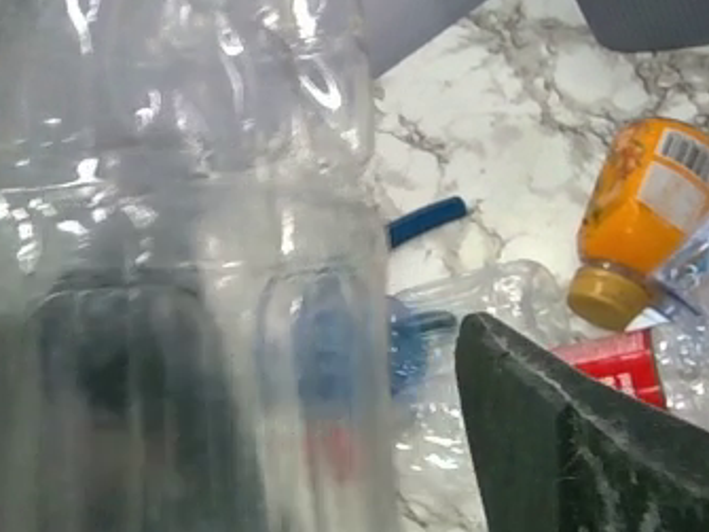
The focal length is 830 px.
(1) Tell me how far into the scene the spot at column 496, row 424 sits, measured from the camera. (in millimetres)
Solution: It's about 128 millimetres away.
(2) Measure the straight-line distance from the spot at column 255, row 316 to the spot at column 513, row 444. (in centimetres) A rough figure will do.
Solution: Around 4 centimetres, point to point.
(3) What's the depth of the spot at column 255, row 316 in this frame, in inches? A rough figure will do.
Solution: The depth is 4 inches.
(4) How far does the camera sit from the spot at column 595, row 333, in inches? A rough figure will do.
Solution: 19 inches, roughly.
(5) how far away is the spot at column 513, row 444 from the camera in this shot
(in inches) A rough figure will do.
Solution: Roughly 5 inches.
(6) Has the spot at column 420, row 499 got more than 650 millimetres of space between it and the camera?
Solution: no
